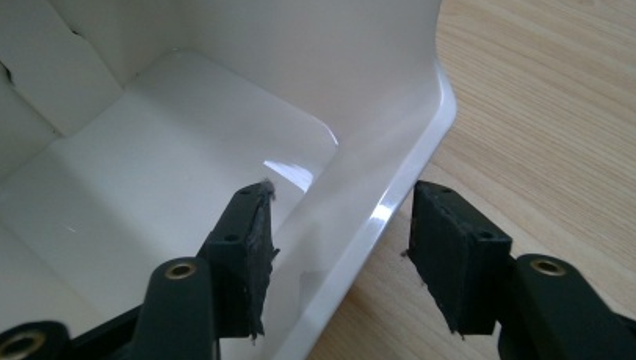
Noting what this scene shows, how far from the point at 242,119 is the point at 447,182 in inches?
4.32

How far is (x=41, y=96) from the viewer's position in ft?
0.526

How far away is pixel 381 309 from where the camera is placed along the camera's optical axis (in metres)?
0.136

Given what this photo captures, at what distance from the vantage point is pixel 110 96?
18.5 centimetres

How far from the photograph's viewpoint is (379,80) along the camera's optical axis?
13.3cm

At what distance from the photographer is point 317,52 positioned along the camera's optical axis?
5.94 inches

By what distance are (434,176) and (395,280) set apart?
2.18 inches

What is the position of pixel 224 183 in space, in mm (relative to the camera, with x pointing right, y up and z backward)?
(-46, -2, -166)

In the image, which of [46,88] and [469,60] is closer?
[46,88]

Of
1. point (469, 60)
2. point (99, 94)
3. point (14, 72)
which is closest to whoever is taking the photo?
point (14, 72)

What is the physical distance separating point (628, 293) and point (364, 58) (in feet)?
0.466

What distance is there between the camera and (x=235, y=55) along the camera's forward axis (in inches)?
7.40

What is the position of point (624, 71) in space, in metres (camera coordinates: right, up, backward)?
(0.175, 0.062, -0.197)

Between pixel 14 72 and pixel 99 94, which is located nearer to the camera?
pixel 14 72

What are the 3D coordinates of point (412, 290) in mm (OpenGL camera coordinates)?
(39, -45, -140)

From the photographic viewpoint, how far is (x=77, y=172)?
168 mm

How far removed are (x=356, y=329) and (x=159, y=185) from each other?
0.371ft

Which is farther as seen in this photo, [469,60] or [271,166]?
[469,60]

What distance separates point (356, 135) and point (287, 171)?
0.038 meters

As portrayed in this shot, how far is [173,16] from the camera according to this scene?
0.193 m

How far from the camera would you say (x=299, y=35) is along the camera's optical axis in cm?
14.9

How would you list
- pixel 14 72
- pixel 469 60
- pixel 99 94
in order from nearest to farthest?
pixel 14 72, pixel 99 94, pixel 469 60

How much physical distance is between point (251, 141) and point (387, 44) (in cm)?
8.9
